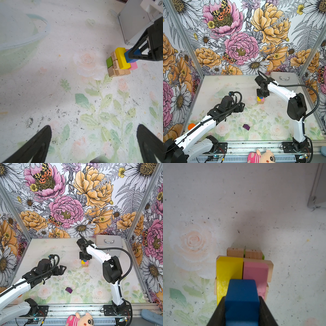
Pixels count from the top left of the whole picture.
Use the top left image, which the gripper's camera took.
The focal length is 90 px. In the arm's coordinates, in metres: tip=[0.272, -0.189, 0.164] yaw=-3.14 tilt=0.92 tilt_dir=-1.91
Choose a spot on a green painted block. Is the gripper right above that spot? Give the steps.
Green painted block: at (109, 62)
Going straight down, the gripper lands at: (68, 123)
Gap right in the image: about 0.116 m
Gap up in the image: about 0.177 m
Image right, in the arm's axes = (cos(yaw), sin(yaw)) = (cos(-3.14), sin(-3.14)) = (-1.000, -0.002)
Image up, in the arm's axes = (-sin(yaw), cos(yaw)) = (0.002, -1.000)
Move = gap right * image right + gap up * image up = 0.116 * (-1.000, -0.002) + 0.177 * (0.002, -1.000) = (-0.116, -0.177) m
Goal = tip + move = (0.272, -0.189) + (-0.116, -0.177) = (0.156, -0.366) m
Distance to move = sqrt((-0.116)^2 + (-0.177)^2) = 0.212 m
Lined up (within 0.02 m)? 0.212 >= 0.02, so no
